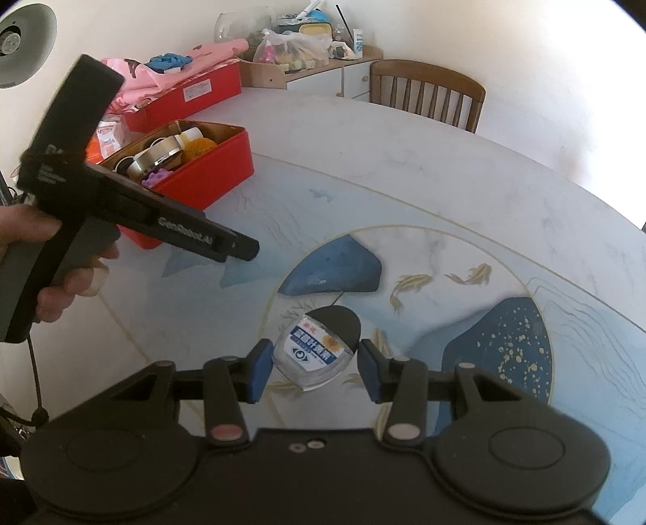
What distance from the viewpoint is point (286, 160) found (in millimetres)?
402

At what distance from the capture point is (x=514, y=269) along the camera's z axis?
10.15 inches

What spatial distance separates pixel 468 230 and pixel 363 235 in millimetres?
121

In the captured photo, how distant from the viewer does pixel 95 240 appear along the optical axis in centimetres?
14.6

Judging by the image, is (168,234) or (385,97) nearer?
(168,234)

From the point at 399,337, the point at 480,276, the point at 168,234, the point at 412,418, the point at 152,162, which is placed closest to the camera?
the point at 412,418

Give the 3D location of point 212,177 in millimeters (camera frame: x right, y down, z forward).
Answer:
(-122, -116, 321)

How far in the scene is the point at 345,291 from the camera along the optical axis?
9.85 inches

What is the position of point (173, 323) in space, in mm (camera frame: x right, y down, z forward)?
(-122, 40, 234)

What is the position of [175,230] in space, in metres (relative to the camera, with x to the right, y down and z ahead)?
(-0.079, -0.026, 0.154)

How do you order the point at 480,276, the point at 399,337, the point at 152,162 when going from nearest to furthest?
the point at 399,337 < the point at 480,276 < the point at 152,162

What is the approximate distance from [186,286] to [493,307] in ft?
0.91

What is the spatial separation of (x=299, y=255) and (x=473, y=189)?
0.831 feet

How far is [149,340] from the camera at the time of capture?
0.22 meters

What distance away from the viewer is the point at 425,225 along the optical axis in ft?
0.99

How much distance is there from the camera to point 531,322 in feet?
0.71

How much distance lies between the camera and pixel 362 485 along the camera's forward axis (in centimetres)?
4.3

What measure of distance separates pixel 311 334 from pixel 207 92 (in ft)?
2.31

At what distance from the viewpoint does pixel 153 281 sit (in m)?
0.27

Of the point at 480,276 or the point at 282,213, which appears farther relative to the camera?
the point at 282,213

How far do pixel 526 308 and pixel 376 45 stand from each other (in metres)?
1.22

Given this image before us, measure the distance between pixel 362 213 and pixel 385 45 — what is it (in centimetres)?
109.2
